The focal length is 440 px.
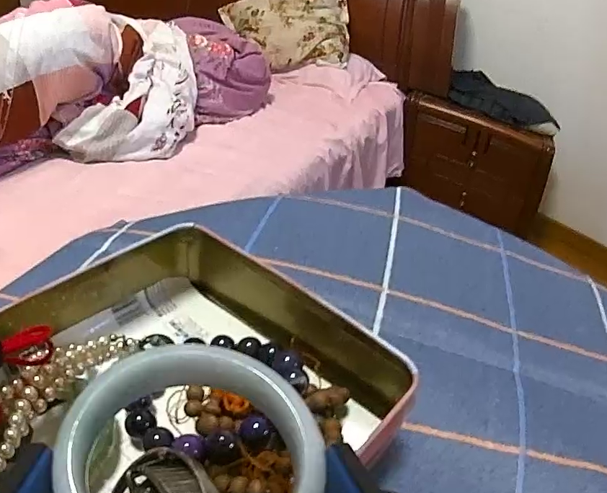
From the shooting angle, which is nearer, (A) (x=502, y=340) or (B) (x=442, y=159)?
(A) (x=502, y=340)

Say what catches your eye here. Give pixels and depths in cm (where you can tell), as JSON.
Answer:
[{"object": "blue checked cloth", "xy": [558, 383], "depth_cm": 23.0}, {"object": "pearl strand", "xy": [25, 405]}, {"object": "open tin", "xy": [349, 339], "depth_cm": 19.0}]

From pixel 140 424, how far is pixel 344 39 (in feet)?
5.039

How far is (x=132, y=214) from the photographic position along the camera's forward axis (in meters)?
0.619

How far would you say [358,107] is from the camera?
4.112ft

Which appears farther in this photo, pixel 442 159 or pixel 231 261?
pixel 442 159

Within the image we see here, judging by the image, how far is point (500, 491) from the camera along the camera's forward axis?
17.2cm

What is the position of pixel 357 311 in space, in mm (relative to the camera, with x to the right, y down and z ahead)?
(32, 36, 256)

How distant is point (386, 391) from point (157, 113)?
0.776 metres

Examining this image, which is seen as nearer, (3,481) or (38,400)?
(3,481)

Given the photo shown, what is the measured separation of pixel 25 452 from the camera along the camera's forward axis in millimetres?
86

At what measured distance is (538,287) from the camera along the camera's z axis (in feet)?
0.998

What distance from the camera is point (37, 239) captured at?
1.783 ft

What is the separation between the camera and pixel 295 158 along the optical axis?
87.4 cm

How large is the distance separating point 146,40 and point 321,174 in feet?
1.684

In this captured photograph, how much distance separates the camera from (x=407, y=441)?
19.2 centimetres

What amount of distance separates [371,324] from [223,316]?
8.5cm

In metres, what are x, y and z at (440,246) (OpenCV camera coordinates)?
(0.104, -0.003, 0.324)
